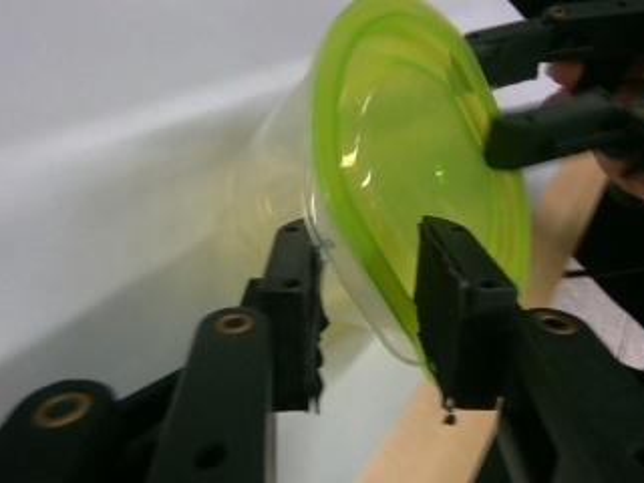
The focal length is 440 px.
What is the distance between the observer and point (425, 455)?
179mm

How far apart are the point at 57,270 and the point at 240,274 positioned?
5.6 centimetres

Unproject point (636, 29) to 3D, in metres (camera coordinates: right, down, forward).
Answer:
(0.126, -0.085, 0.171)

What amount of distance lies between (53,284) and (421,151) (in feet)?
0.384

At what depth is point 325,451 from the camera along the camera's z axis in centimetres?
14.2

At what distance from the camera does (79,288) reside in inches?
5.02

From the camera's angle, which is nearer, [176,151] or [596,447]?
[596,447]

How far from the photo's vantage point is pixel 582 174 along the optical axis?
386 millimetres

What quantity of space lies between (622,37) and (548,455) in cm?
18.2

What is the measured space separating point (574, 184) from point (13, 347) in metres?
0.396

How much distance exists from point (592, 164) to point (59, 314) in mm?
445

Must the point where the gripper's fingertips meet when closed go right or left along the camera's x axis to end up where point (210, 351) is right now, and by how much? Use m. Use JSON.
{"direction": "left", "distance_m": 0.027}

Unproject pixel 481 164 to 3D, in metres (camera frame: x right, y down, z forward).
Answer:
(0.057, -0.028, 0.155)

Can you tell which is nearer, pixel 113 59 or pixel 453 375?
pixel 453 375

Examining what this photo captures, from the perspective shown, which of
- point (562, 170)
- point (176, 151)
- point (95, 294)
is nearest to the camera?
point (95, 294)

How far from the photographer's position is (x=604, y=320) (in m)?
1.338

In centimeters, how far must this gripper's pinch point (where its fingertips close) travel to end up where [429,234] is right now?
2.5

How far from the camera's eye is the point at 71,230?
13.3 centimetres

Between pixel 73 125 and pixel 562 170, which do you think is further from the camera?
pixel 562 170

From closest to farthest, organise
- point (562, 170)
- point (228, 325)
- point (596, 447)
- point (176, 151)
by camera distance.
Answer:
point (596, 447)
point (228, 325)
point (176, 151)
point (562, 170)

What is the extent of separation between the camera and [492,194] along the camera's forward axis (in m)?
0.158

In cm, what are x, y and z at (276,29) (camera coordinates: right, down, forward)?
(-2.4, -11.2, 22.9)

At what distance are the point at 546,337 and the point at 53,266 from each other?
127 millimetres

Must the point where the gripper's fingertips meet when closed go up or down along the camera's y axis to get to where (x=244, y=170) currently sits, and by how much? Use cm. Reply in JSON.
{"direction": "up", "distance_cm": 3.6}

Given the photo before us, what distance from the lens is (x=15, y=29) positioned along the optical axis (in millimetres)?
153

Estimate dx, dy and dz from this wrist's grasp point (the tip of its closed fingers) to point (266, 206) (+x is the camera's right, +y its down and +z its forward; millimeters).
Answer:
(-33, -21, 58)

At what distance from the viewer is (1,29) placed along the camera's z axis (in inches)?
5.92
